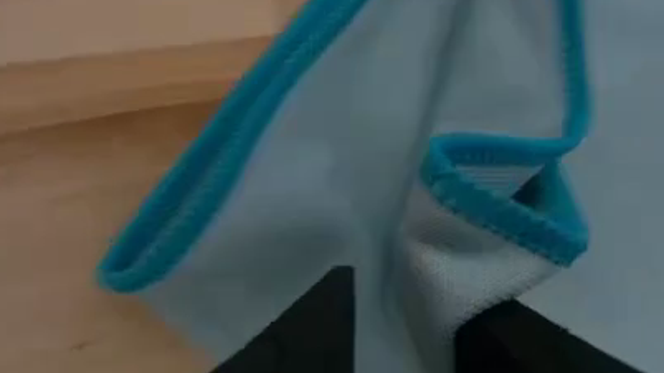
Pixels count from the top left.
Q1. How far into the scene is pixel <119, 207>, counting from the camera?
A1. It's 12.3 cm away.

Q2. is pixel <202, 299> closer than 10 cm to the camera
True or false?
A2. False

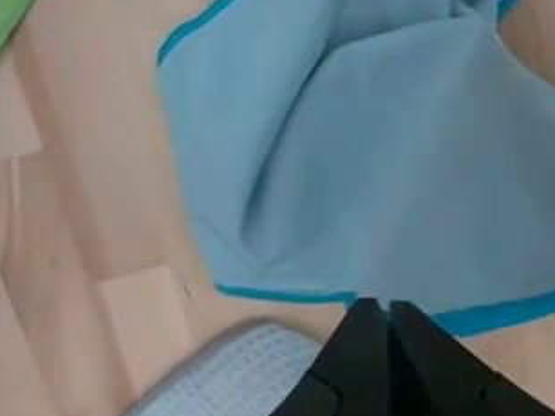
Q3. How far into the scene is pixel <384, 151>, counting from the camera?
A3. It's 31.8 cm away.

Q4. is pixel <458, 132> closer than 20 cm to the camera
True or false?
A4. False

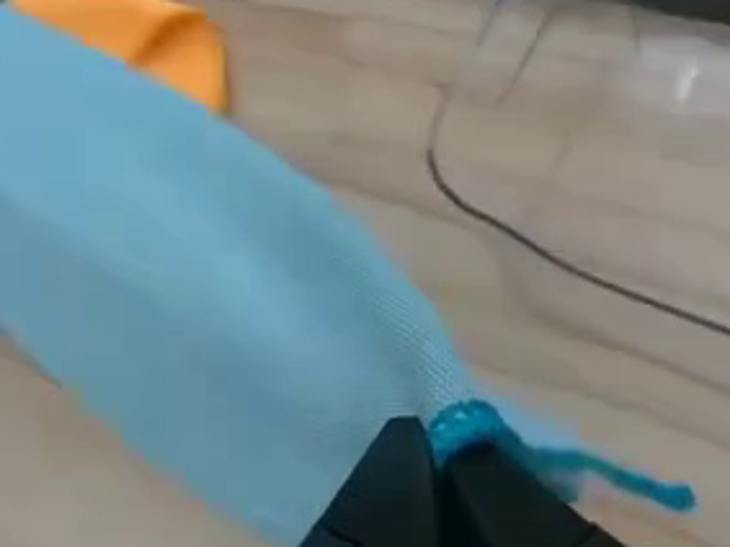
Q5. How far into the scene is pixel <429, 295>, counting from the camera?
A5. It's 37.7 cm away.

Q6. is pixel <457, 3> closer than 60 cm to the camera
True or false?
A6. True

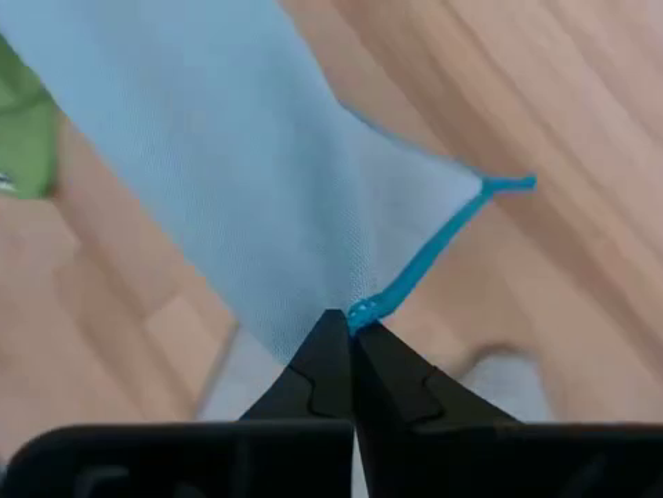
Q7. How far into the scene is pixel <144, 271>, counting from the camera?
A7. It's 32.4 cm away.

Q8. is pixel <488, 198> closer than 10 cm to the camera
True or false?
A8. False

